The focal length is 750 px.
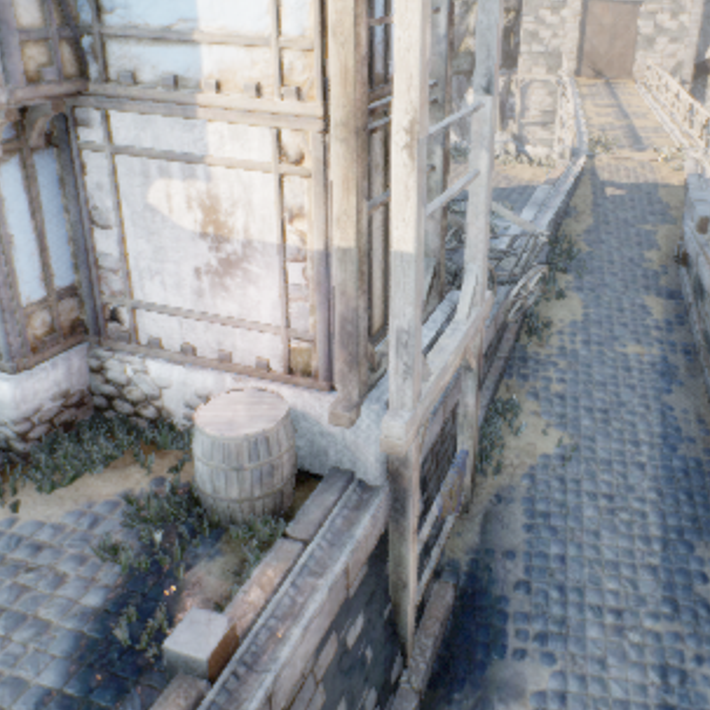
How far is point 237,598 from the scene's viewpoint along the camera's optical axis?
23.0 feet

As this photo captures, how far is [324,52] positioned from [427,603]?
7.12m

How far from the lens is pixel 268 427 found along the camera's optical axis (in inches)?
297

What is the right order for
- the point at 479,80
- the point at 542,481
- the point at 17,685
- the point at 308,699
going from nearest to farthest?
the point at 17,685, the point at 308,699, the point at 479,80, the point at 542,481

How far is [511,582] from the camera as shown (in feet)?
35.2

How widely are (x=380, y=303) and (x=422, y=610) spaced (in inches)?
161

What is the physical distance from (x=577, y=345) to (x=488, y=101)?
7.26 meters

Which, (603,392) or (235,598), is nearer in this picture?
(235,598)

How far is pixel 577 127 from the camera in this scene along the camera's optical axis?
25.2 metres

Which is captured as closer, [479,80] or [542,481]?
[479,80]

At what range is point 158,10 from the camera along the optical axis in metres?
7.18

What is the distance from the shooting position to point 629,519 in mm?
11373

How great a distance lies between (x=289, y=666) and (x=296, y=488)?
7.26ft

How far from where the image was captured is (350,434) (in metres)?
8.30

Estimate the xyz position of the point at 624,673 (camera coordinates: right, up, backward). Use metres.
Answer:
(3.45, -3.97, -9.57)

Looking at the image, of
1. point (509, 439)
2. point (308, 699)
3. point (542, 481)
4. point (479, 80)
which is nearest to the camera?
point (308, 699)

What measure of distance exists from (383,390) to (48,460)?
3817 mm

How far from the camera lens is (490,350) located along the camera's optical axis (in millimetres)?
13646

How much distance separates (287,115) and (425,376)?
10.2 feet

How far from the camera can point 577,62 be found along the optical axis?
37.0m

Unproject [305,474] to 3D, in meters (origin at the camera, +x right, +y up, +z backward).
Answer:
(-0.49, -1.29, -8.74)

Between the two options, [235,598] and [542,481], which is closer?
[235,598]

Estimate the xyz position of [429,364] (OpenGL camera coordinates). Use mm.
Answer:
(915, -81, -8708)
